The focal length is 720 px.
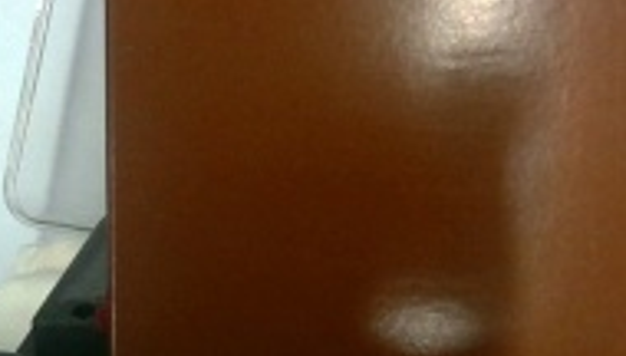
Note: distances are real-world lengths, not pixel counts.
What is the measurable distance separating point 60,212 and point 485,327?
0.227 meters

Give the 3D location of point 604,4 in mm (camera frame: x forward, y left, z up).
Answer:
(70, -27, 16)

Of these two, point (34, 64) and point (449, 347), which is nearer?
point (449, 347)

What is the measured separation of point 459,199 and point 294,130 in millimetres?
17

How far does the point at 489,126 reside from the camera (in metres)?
0.068

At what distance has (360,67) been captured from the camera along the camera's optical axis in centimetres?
6.9

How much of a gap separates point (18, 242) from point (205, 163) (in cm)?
22.5

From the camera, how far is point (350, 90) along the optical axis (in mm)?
69

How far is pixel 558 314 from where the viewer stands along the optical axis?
0.069 metres

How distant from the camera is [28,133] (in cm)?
27.1

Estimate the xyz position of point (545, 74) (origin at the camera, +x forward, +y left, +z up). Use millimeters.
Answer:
(69, -22, 10)

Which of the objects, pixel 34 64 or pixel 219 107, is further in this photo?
pixel 34 64

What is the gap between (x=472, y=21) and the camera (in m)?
0.069

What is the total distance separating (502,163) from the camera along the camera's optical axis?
0.224 feet

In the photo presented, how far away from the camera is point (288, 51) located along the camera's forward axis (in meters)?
0.069

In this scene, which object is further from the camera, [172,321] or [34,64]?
[34,64]

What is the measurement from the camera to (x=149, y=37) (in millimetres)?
69

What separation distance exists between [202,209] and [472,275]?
2.7cm

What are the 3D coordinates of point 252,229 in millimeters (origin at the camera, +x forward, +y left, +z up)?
(68, 6, -5)

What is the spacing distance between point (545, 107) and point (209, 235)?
0.112ft
